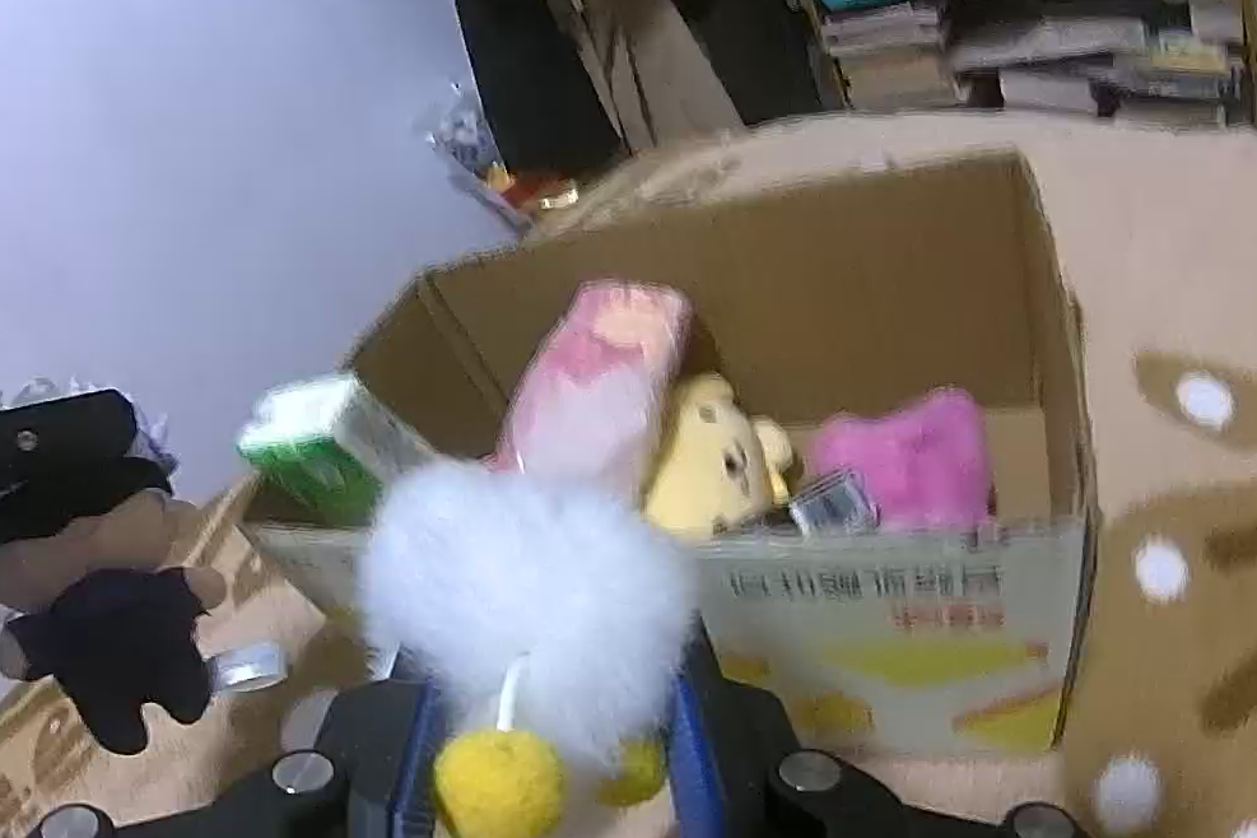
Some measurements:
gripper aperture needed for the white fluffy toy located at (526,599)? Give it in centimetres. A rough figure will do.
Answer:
4 centimetres
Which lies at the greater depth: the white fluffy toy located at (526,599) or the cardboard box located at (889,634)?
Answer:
the cardboard box
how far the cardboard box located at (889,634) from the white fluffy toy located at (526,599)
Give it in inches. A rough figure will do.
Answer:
4 inches
